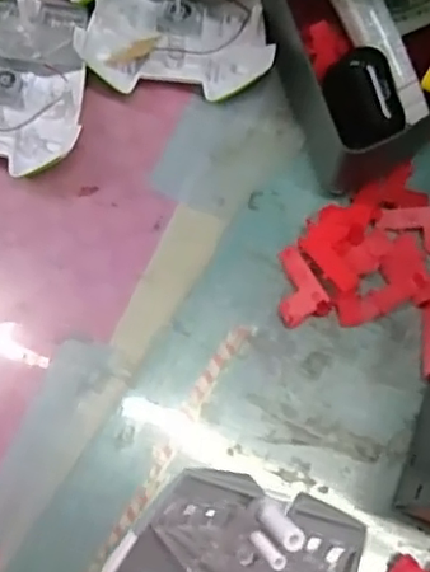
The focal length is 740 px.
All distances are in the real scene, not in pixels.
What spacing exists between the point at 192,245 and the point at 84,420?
0.101m

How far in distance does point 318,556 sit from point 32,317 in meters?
0.187

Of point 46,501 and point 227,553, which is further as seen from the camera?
point 46,501

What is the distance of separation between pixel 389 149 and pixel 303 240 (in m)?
0.067

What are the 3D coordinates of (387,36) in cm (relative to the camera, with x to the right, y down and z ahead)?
(8.2, -12.0, 36.1)

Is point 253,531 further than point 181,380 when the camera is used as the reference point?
No

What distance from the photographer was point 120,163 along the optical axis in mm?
385

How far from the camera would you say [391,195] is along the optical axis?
0.381 meters

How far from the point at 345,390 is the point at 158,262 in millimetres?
109

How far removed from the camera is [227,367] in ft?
1.169

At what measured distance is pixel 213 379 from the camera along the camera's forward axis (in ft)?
1.164

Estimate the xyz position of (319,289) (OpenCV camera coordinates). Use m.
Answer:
(0.050, 0.002, 0.357)

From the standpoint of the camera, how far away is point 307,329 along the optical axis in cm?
36.2

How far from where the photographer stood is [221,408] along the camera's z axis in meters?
0.351

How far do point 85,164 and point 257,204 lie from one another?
3.64 inches

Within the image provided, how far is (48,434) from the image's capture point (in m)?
0.343

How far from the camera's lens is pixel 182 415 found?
1.144 ft

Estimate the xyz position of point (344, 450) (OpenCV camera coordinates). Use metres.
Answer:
(0.059, 0.076, 0.348)

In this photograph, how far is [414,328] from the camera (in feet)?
1.199

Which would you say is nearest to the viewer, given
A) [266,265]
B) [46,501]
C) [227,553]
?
[227,553]

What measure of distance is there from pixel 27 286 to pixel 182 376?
90 millimetres

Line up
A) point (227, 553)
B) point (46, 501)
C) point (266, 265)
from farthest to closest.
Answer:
point (266, 265) → point (46, 501) → point (227, 553)

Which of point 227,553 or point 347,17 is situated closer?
point 227,553
